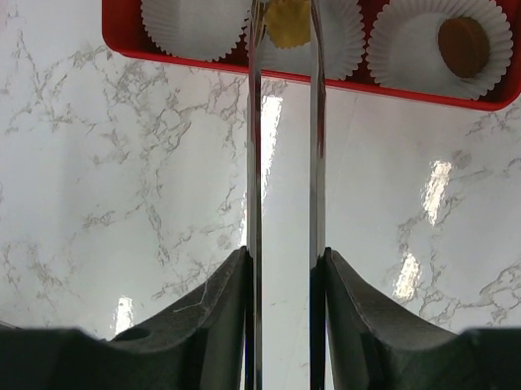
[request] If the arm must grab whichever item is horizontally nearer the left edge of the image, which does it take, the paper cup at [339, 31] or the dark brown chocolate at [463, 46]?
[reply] the paper cup
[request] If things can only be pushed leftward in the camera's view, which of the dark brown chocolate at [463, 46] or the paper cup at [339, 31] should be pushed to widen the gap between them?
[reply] the paper cup
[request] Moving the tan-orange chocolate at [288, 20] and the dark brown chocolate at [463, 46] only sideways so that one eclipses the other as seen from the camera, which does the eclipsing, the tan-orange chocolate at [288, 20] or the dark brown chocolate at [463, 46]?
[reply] the tan-orange chocolate
